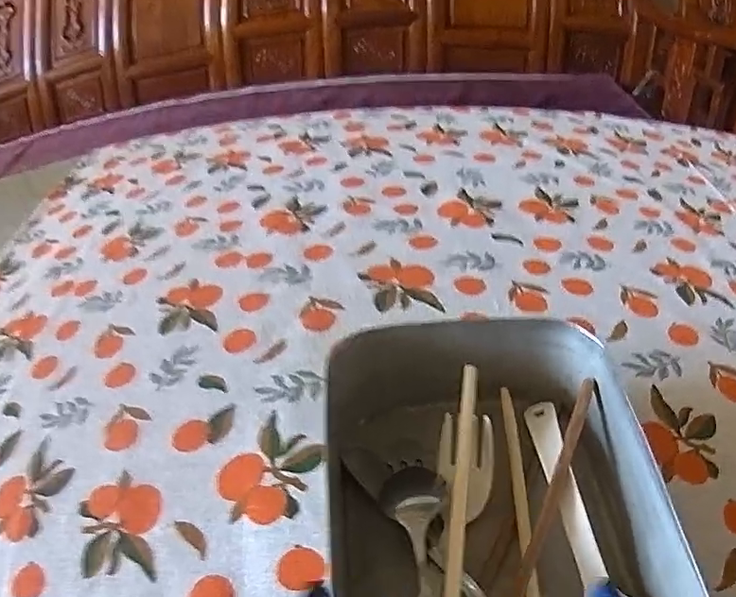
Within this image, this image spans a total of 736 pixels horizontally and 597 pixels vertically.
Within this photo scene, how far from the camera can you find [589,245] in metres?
0.416

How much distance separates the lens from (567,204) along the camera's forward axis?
0.470m

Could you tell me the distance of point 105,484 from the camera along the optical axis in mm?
268

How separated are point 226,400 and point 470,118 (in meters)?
0.468

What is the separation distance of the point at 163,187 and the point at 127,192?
4.2 cm

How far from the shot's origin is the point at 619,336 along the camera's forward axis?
0.331 meters

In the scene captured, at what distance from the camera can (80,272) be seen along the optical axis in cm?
44.0

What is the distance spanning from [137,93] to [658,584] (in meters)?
1.420

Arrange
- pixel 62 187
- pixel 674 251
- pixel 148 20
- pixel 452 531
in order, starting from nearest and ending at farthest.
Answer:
pixel 452 531 < pixel 674 251 < pixel 62 187 < pixel 148 20

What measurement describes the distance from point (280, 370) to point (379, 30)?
1.105 m

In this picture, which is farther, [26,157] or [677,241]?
[26,157]

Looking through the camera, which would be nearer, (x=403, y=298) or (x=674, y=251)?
(x=403, y=298)

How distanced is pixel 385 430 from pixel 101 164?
543mm

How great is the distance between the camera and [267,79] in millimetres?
1268

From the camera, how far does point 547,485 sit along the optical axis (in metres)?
0.220

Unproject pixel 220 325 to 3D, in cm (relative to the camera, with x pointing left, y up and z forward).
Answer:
(9.3, -1.4, 36.2)

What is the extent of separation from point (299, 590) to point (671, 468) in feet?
0.616

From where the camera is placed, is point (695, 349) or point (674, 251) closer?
point (695, 349)

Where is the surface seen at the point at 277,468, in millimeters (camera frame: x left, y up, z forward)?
(45, -79, 269)

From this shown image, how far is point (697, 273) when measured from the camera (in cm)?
38.7

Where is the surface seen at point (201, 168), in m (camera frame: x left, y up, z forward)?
(0.172, 0.139, 0.576)

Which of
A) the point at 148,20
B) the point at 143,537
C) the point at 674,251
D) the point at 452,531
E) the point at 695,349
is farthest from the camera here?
the point at 148,20

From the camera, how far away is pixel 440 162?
1.775 ft
